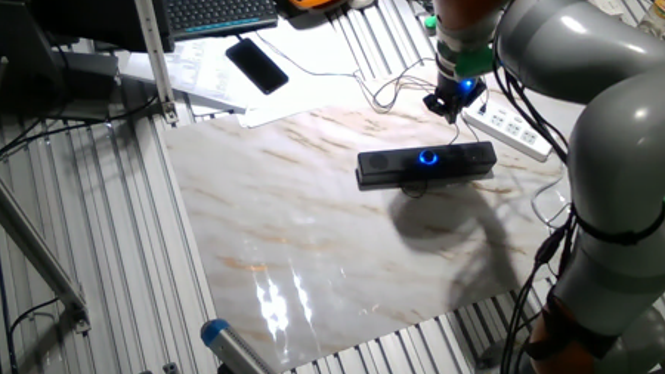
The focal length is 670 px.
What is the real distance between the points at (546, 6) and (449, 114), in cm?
45.6
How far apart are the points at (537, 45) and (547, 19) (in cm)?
3.5
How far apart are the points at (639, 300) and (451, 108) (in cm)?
54.8
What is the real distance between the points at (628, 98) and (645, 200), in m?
0.12
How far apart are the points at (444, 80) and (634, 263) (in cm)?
51.1
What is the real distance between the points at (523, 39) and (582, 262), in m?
0.31
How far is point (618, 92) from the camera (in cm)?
76.4
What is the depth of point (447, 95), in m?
1.25
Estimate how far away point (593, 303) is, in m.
0.90
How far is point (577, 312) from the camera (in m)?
0.92
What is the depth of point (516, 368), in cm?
117.5
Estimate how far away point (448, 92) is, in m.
1.25
